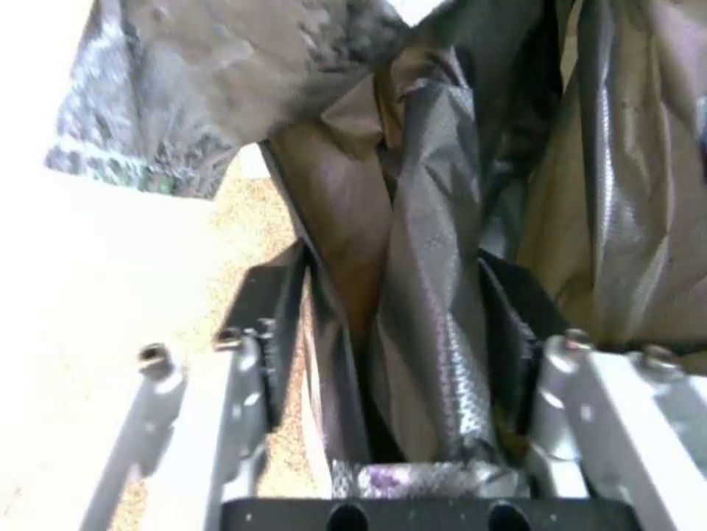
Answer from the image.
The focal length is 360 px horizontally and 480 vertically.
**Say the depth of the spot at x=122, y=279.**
298 millimeters

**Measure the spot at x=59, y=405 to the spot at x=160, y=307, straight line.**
85 millimeters

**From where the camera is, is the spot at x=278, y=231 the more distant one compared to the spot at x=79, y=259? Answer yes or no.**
Yes

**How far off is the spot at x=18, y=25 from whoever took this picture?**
316 millimeters

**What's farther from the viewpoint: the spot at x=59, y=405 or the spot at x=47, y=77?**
The spot at x=47, y=77

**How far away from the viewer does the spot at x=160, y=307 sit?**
304 millimeters

